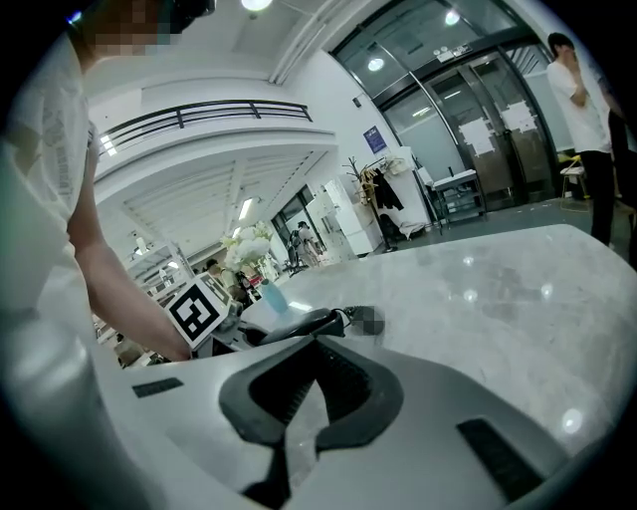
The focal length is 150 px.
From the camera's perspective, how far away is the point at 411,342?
0.602ft

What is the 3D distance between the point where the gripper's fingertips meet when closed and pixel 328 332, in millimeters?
110

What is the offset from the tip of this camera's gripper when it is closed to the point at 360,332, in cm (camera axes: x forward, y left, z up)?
(14.8, -8.5, -8.1)

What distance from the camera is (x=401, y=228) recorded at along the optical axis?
7.730ft

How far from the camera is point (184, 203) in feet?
6.670

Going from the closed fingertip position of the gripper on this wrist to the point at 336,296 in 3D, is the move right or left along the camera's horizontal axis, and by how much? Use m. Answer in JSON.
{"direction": "right", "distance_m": 0.062}

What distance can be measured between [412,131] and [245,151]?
2.667 m

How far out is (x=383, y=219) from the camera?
250.2 cm

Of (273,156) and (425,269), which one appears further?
(273,156)

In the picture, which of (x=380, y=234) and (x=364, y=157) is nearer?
(x=364, y=157)

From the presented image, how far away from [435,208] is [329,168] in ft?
7.024

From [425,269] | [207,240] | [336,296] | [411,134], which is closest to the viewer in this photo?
[425,269]

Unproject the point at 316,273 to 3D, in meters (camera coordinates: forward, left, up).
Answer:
(0.778, 0.011, -0.075)

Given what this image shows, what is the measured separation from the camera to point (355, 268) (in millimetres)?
564

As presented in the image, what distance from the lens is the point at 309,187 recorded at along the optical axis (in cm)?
339.5

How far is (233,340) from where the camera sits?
6.84 inches

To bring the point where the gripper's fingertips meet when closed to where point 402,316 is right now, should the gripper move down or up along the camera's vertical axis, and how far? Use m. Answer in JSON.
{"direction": "down", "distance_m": 0.049}

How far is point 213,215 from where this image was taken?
3.055 metres

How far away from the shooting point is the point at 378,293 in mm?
343

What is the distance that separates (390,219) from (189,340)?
288.4 centimetres

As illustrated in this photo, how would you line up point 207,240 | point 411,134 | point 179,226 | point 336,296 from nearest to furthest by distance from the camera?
point 336,296 → point 411,134 → point 179,226 → point 207,240

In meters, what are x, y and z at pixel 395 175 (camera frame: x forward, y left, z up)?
(2.142, -1.277, 1.369)

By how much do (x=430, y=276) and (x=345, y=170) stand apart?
9.668 ft

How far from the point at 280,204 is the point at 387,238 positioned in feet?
9.432

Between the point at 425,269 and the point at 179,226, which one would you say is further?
the point at 179,226

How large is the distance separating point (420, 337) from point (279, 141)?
2586 mm

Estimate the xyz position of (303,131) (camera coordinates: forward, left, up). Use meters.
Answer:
(2.110, 0.253, 2.153)
